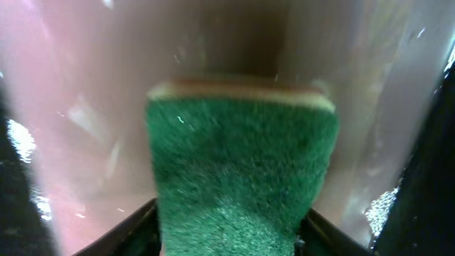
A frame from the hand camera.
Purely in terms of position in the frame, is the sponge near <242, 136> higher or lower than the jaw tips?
higher
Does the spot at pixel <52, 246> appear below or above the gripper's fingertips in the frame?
below
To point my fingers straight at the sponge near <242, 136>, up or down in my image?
up
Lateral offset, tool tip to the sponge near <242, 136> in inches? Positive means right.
+0.2
